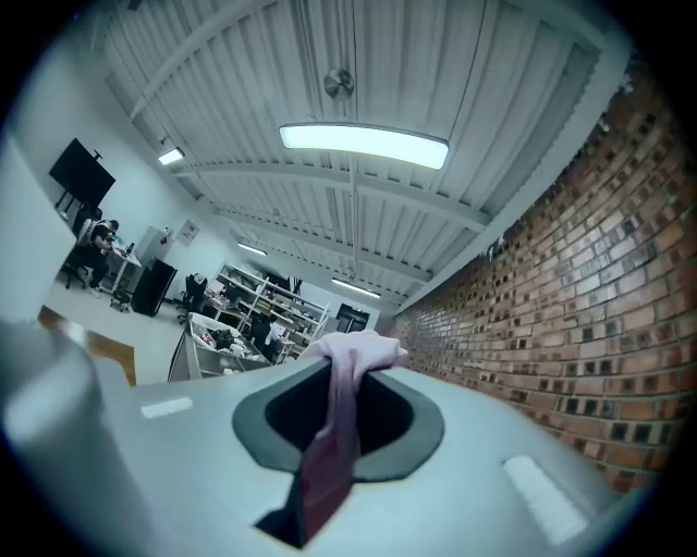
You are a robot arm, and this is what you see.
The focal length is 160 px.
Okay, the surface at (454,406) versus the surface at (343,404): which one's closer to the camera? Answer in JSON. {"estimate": "surface at (454,406)"}
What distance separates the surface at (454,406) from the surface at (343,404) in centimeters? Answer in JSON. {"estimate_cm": 6.4}
